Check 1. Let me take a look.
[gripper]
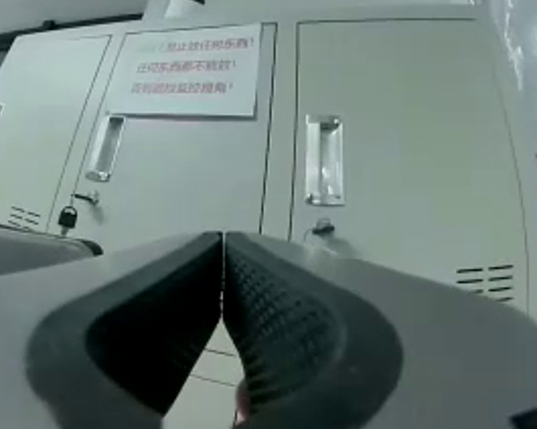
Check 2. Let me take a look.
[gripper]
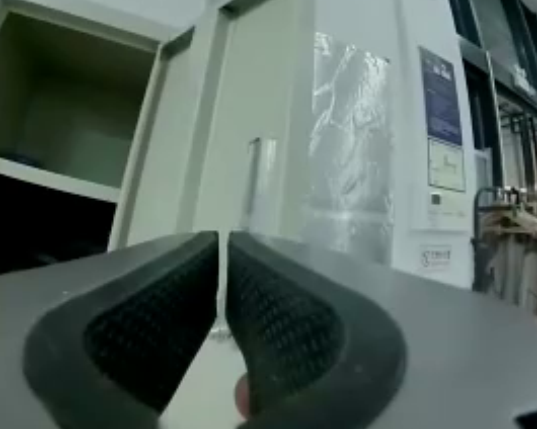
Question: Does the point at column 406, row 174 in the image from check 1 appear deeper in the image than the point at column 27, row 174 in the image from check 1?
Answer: no

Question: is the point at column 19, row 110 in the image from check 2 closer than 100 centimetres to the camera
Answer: yes

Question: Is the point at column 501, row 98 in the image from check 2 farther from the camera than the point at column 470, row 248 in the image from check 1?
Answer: yes

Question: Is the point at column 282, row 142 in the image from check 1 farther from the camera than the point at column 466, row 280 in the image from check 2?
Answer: no

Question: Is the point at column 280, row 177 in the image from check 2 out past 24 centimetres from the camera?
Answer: no

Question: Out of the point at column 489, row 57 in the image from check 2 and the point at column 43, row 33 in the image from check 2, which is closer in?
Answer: point at column 43, row 33 in the image from check 2

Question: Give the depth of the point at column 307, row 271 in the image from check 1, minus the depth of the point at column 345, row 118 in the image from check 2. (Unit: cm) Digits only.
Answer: -44.6

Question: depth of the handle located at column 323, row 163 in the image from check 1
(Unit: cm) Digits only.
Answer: 34.7

